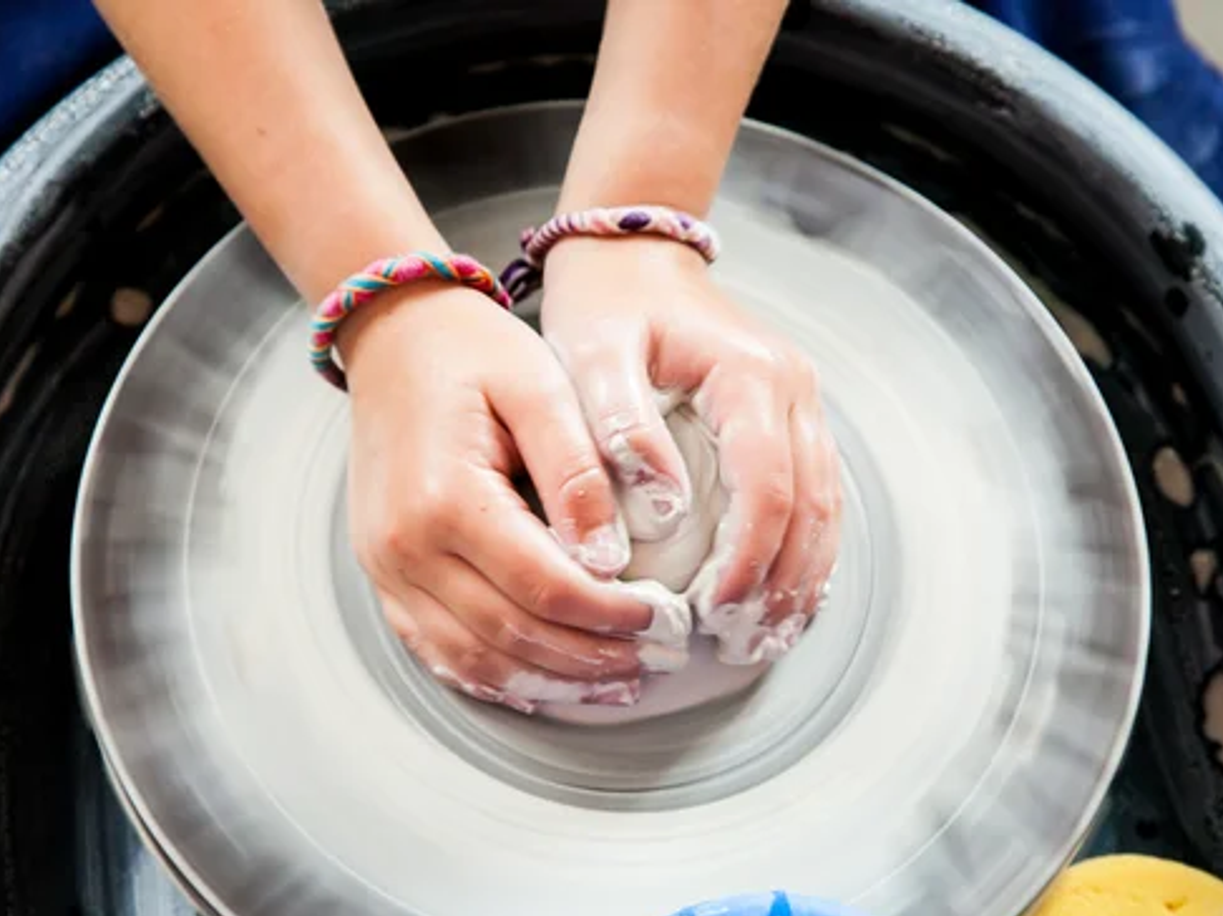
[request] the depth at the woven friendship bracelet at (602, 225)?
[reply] About 67.2 cm
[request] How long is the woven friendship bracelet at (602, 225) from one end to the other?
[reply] About 6.3 cm
